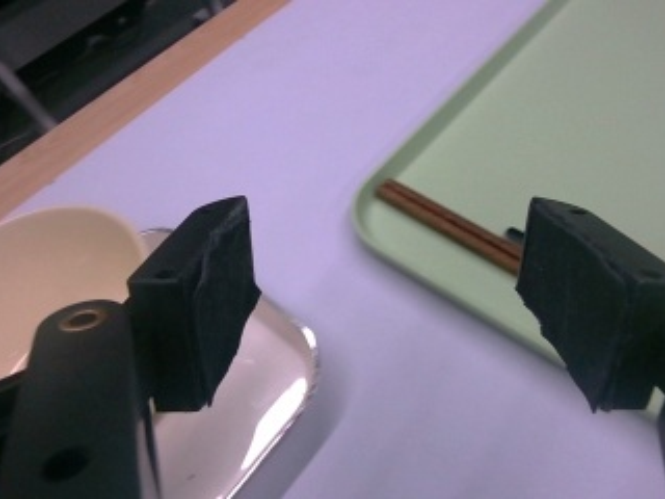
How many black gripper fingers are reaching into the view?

Two black gripper fingers are reaching into the view.

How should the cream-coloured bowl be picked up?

Gently, by its rim

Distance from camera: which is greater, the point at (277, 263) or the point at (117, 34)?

the point at (117, 34)

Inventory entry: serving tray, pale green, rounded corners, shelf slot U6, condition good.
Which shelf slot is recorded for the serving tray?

The serving tray is recorded in shelf slot U6.

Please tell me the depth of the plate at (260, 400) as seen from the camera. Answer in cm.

approximately 21.0 cm

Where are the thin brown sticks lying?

In the green tray

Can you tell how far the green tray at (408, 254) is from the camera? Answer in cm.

approximately 23.8 cm

